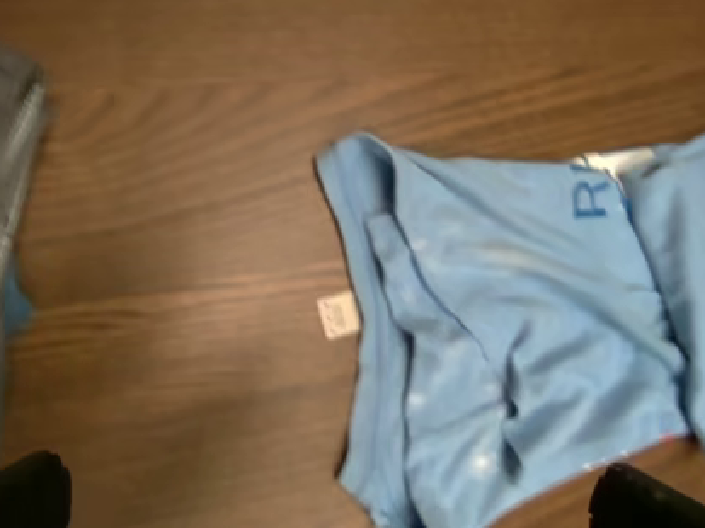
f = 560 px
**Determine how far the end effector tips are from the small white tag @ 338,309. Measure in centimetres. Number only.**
26.5

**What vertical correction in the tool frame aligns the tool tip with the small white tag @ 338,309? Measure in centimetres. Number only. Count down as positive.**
9.9

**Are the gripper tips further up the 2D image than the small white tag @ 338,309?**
no

